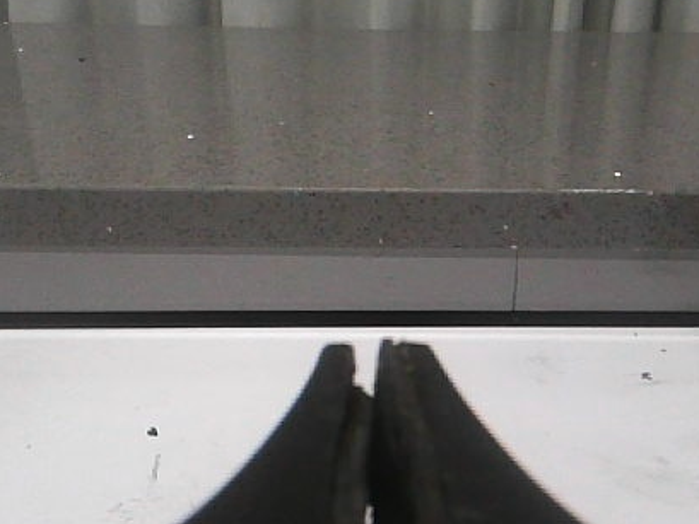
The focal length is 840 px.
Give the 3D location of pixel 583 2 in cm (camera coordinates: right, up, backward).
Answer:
(30.7, 34.1, -107.6)

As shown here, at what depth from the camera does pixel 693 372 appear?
1.611 feet

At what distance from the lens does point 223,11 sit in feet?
3.615

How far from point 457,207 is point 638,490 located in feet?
0.622

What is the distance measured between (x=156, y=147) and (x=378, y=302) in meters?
0.188

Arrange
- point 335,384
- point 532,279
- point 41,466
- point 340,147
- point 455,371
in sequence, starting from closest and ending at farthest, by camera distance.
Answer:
point 335,384
point 41,466
point 455,371
point 532,279
point 340,147

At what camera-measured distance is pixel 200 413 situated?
0.459 m

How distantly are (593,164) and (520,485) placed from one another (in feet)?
1.615

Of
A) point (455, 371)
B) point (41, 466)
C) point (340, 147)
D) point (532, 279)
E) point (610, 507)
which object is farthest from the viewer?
point (340, 147)

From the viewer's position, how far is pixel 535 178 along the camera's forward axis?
0.520 m

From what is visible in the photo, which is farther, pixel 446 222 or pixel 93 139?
pixel 93 139

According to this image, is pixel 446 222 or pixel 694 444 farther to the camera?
pixel 446 222

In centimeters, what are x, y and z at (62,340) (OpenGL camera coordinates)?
(-17.7, -4.8, -53.1)

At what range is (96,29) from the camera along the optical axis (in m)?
1.052

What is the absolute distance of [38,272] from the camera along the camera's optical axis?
1.761 ft

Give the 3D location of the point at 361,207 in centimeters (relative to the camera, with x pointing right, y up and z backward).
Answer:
(0.7, 3.3, -50.7)

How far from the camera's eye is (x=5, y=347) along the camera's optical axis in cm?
52.5

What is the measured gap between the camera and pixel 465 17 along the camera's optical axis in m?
1.085

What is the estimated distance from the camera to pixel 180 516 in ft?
1.271

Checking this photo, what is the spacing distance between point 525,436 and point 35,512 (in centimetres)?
23.8

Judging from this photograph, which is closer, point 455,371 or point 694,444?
point 694,444

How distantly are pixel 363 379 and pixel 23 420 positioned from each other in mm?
181

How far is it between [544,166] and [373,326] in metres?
0.154
